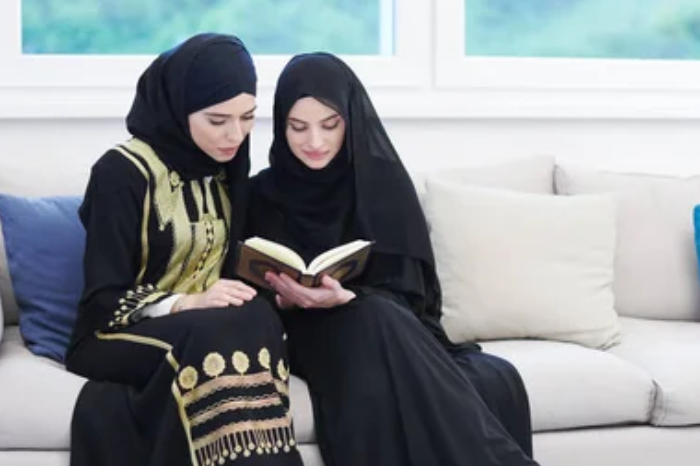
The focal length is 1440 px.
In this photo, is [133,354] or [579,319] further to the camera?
[579,319]

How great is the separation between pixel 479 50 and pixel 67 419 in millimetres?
1840

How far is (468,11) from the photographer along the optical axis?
4.09 meters

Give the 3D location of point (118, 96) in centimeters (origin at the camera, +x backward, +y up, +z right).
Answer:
(-377, 35, -60)

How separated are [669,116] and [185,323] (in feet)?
6.05

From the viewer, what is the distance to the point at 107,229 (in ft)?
9.36

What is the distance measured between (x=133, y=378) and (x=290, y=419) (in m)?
0.32

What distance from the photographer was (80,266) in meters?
3.14

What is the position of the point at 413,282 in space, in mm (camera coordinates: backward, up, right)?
(-3075, -107, 136)

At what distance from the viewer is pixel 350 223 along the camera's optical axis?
3102 millimetres

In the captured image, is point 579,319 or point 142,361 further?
point 579,319

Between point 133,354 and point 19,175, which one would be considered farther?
point 19,175

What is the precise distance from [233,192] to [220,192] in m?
0.03

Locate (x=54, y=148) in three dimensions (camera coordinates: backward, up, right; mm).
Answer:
(-3737, 217, -757)

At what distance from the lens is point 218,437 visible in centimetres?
266

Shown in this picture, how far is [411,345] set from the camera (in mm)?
2801

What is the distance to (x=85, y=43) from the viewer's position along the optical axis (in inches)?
153

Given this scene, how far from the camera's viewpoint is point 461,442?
2720 mm

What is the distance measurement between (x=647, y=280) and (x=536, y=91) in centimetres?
69

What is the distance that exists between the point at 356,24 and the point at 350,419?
1577 millimetres

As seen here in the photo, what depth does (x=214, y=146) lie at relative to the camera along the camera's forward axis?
2938 mm
